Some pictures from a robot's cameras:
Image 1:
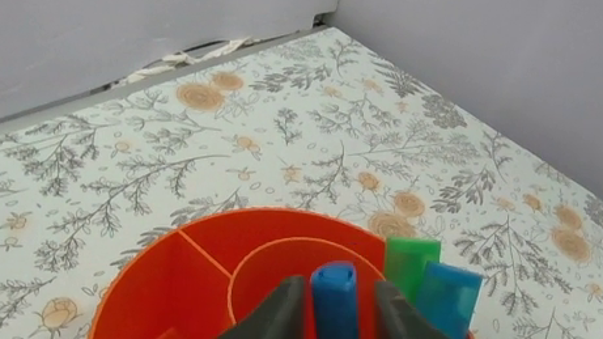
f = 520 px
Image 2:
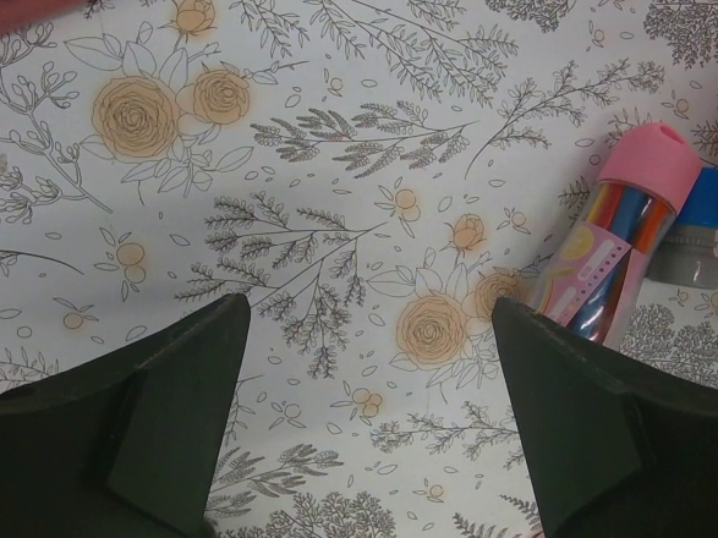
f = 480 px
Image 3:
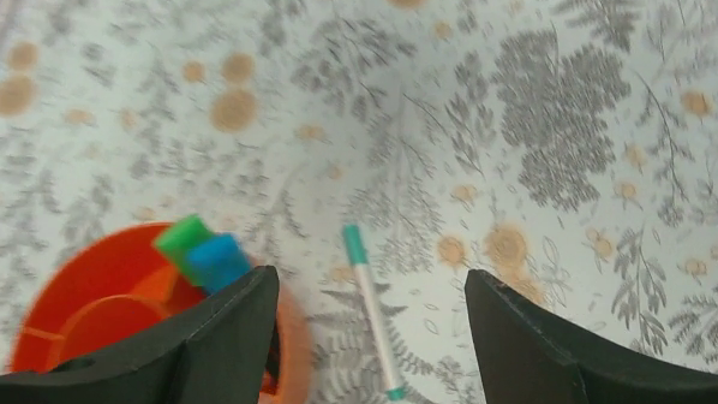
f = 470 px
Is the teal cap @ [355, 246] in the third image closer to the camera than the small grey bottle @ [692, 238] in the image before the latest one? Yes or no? No
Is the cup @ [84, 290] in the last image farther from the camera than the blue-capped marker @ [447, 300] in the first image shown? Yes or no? Yes
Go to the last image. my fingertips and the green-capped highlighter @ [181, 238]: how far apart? Around 131 mm
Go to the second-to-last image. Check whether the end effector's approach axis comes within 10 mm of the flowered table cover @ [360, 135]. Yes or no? No
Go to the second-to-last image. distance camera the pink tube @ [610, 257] Around 227 mm
